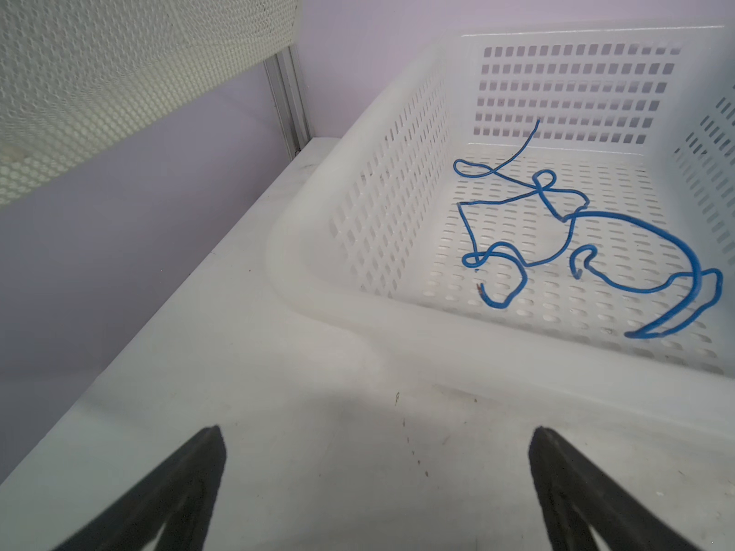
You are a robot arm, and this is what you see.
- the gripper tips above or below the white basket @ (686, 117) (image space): below
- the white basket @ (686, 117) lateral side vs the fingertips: right
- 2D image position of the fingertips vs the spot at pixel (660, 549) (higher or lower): higher
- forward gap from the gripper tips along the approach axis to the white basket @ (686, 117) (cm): 24.1
